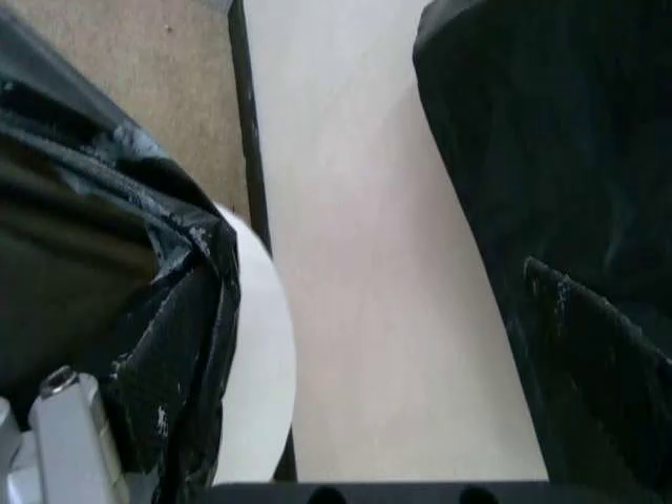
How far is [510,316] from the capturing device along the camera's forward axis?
0.204 m

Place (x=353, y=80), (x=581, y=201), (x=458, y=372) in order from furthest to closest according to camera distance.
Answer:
(x=353, y=80)
(x=458, y=372)
(x=581, y=201)

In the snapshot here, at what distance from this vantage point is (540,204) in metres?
0.190

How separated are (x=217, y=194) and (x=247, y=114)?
0.128 metres

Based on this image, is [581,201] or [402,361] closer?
[581,201]

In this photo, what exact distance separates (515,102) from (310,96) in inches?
12.95

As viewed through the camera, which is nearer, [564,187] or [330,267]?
[564,187]

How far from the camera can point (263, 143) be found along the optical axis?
58.7 centimetres

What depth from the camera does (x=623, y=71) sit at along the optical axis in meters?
0.160

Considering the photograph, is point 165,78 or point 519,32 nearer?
point 519,32

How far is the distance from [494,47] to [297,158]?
335mm

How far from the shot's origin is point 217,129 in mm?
616

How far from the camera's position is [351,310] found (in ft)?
1.276

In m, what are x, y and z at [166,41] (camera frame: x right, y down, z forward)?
(-0.297, -0.286, 0.605)

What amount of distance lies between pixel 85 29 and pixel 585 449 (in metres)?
0.708

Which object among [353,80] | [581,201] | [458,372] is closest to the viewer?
[581,201]

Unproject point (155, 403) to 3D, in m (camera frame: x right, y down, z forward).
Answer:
(-0.041, 0.026, 0.078)

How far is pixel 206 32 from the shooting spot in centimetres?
66.6

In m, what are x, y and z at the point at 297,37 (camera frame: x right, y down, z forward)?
(-0.052, -0.242, 0.505)

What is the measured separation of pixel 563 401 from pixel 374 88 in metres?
0.284

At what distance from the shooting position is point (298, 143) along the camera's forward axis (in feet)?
1.617

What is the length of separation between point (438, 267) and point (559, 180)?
0.412ft

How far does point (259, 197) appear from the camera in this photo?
578mm
